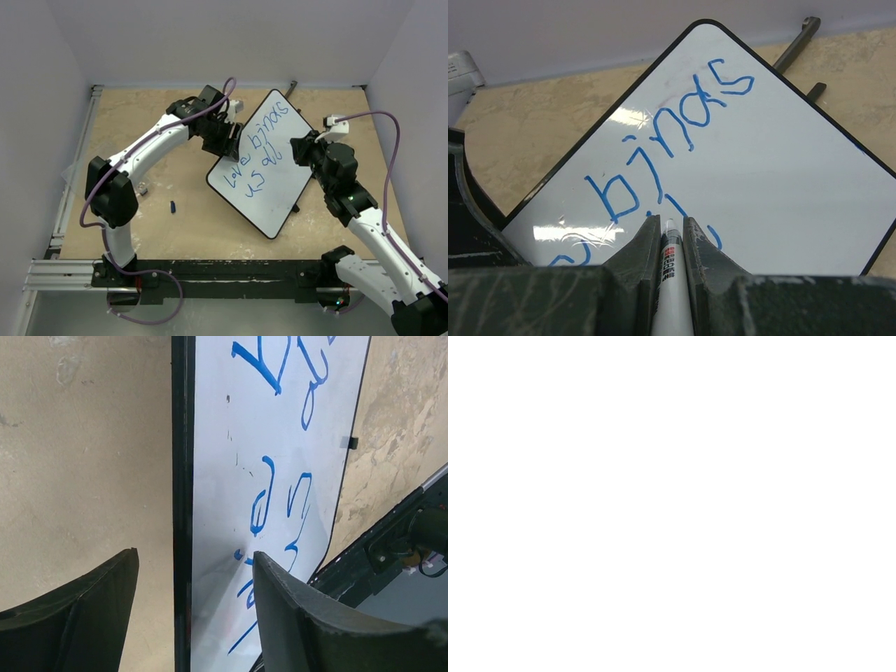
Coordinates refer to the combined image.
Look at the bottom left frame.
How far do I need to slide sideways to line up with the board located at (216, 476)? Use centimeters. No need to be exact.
right: 1 centimeter
